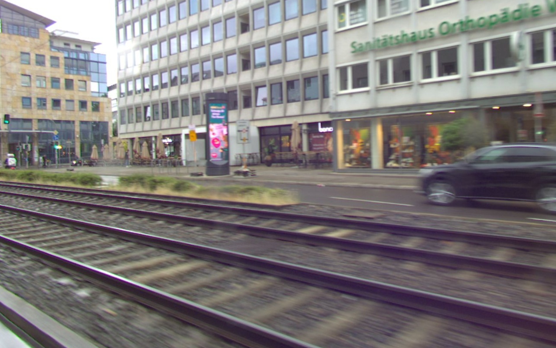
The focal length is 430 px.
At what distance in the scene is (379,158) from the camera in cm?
2196

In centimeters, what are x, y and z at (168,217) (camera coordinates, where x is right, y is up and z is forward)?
(-241, -92, 969)

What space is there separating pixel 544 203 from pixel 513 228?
2587 mm

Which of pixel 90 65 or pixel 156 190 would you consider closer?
pixel 156 190

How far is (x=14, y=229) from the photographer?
31.6 ft

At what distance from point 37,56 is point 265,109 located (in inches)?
1939

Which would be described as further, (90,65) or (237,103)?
(90,65)

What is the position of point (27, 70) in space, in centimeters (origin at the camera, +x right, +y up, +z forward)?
(-3835, 1549, 6691)

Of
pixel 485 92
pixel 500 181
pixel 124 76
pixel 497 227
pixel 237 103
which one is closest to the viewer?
pixel 497 227

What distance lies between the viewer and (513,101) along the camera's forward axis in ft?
56.5

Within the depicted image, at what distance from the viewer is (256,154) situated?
36499 millimetres

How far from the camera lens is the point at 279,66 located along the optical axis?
35.8m

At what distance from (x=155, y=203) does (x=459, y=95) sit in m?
13.8

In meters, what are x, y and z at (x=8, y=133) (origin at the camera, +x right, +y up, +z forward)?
(-38.63, 5.74, 63.06)

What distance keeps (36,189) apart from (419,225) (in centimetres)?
1743

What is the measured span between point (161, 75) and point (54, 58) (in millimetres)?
32156

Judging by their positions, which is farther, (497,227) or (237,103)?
(237,103)

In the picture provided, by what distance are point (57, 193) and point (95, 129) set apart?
6207cm

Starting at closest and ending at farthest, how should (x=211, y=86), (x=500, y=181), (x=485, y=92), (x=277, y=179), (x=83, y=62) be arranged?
1. (x=500, y=181)
2. (x=485, y=92)
3. (x=277, y=179)
4. (x=211, y=86)
5. (x=83, y=62)

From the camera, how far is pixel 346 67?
900 inches

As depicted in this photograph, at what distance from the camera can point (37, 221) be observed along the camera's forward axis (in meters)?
10.5

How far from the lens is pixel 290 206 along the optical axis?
35.0 feet

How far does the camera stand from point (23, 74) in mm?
66536
